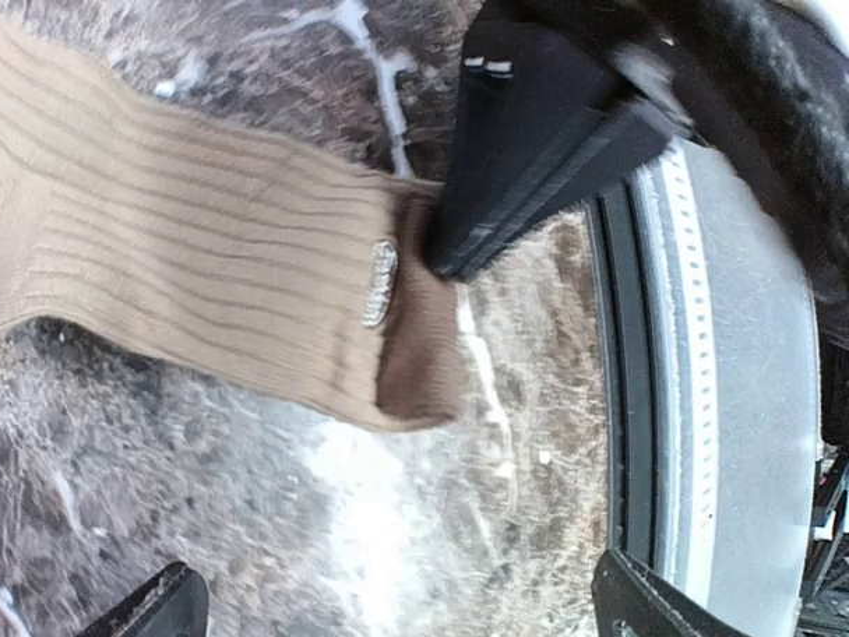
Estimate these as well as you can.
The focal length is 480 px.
Q1. In relation to the tan sock, is the stitched label right or left in the image?
A1. right

Q2. In the camera frame, which vertical direction should the end effector take to move away from the tan sock: up or down?
A2. down

